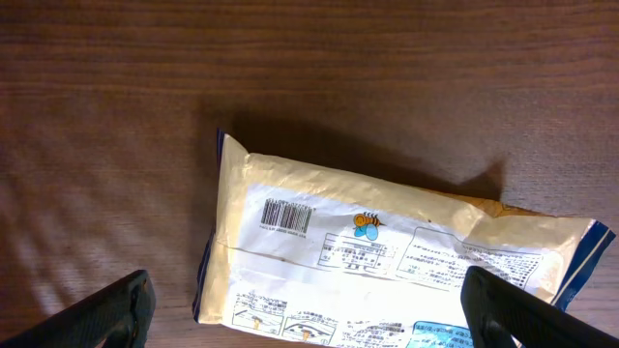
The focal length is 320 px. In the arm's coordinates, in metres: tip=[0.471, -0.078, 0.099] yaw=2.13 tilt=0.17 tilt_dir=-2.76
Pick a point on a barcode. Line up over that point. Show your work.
Barcode: pixel (284, 214)
Spot straight below the gripper: (305, 200)
Error right in the image ≈ -0.011 m
Error up in the image ≈ -0.008 m
Image right, in the arm's axes = (cos(yaw), sin(yaw)) = (cos(2.13), sin(2.13)) = (-0.531, 0.848)
Image up, in the arm's axes = (-sin(yaw), cos(yaw)) = (-0.848, -0.531)
Move = error right * image right + error up * image up = -0.011 * (-0.531, 0.848) + (-0.008) * (-0.848, -0.531) = (0.013, -0.005) m
Target = tip + move = (0.471, -0.078) + (0.013, -0.005) = (0.484, -0.083) m
Length of the move = sqrt(0.013^2 + (-0.005)^2) = 0.014 m
Lined up before the move (within 0.02 m)? 0.014 < 0.02, so yes
